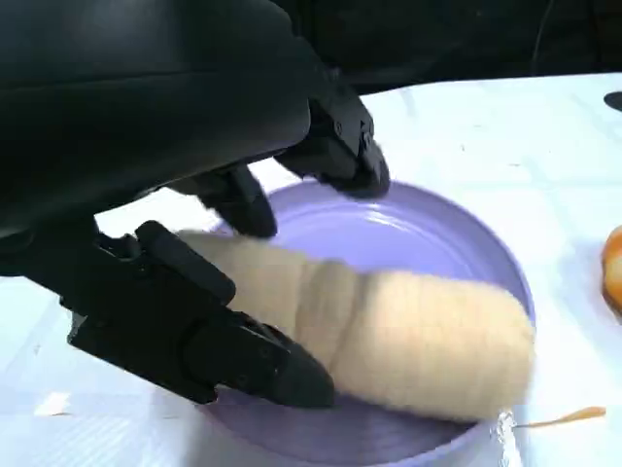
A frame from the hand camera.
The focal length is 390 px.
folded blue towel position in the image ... can't see any folded blue towel
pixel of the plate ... x=457, y=234
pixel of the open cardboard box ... open cardboard box not found
